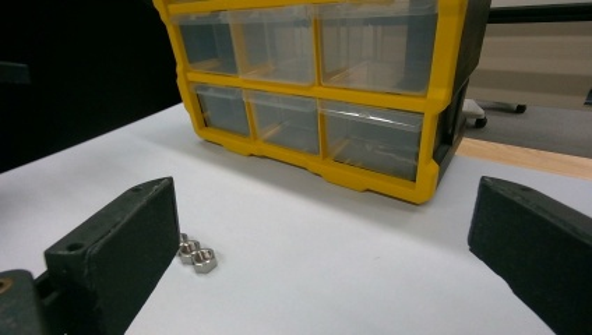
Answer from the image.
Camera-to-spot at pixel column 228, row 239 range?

31.6 centimeters

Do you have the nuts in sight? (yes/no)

yes

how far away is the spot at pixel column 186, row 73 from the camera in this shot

46.6 centimeters

